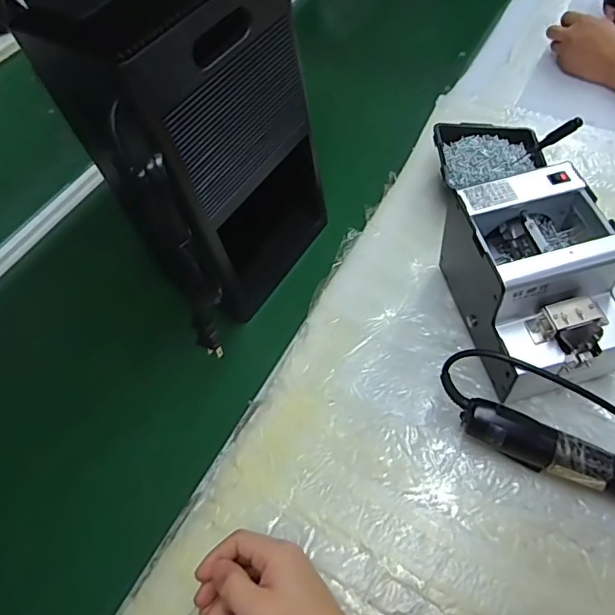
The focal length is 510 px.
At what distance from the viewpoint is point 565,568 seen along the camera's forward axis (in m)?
0.442

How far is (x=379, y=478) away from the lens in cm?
50.1

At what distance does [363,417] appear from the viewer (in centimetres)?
53.1

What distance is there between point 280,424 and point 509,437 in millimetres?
224

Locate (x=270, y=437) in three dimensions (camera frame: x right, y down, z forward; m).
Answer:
(-0.035, 0.130, 0.533)

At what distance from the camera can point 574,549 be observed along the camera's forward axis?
0.448 metres

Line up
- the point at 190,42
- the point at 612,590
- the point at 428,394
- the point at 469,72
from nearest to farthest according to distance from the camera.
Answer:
the point at 190,42, the point at 612,590, the point at 428,394, the point at 469,72

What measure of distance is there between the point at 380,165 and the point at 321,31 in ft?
3.414

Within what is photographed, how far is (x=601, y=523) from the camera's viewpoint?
451 mm

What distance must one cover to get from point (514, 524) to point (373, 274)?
30.0cm

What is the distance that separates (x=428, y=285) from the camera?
0.600 m

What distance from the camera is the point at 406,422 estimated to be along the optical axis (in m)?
0.523

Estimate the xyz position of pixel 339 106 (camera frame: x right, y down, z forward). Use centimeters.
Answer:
(6.0, -37.1, 91.6)

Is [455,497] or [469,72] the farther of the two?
[469,72]

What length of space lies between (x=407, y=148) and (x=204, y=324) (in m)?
0.424

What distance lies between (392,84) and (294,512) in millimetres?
744

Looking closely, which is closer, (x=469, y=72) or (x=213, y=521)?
(x=213, y=521)

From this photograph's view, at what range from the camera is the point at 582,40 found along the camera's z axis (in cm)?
72.9

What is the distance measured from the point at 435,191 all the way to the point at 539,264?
26.6 centimetres

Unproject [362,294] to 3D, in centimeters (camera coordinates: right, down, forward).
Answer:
(6.6, -1.7, 60.2)

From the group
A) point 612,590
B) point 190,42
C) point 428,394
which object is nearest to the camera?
point 190,42

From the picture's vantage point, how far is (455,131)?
654 millimetres

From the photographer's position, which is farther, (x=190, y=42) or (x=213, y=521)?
(x=213, y=521)
